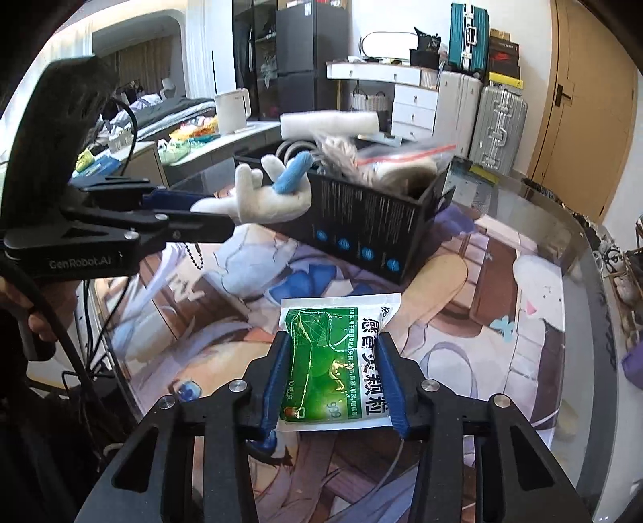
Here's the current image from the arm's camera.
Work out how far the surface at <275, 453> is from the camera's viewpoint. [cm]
Around 10.7cm
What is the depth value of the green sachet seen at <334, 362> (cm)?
Around 11.1cm
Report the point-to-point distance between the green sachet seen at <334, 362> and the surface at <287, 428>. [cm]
Around 3.9cm
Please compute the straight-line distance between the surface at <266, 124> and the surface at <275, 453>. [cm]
Around 128.6cm
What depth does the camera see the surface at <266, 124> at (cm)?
Around 101.7cm
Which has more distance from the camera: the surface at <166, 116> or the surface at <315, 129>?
The surface at <166, 116>
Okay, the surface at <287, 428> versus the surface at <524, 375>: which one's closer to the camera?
The surface at <287, 428>
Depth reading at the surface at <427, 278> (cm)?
Around 19.8cm
